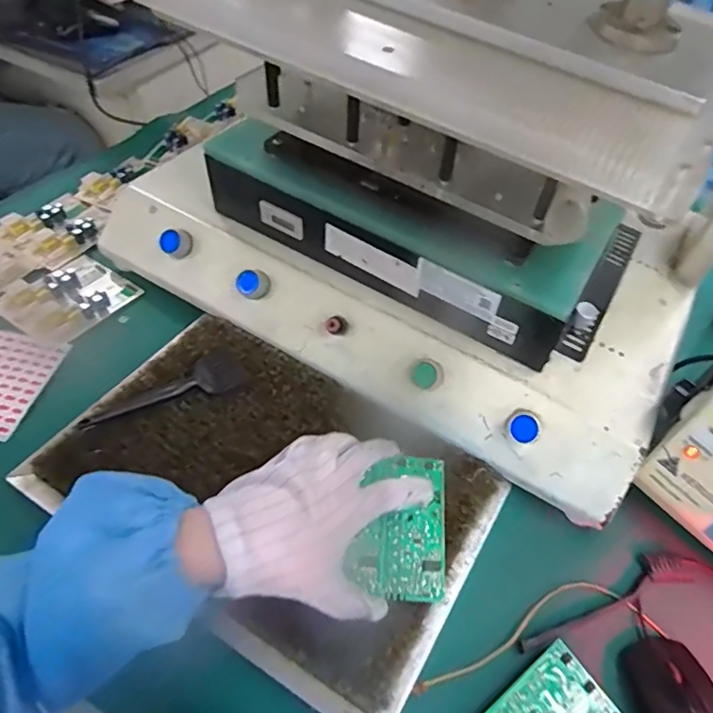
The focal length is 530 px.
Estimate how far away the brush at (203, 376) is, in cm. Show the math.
Opposite edges: (77, 428), (239, 360)
Physical size parallel to the image plane ≈ 16.2 cm
Apparent size = √((239 − 77)² + (428 − 360)²) = 176 px
Distance from the camera = focal length × physical size / apparent size = 530 × 16.2 / 176 = 48.8 cm
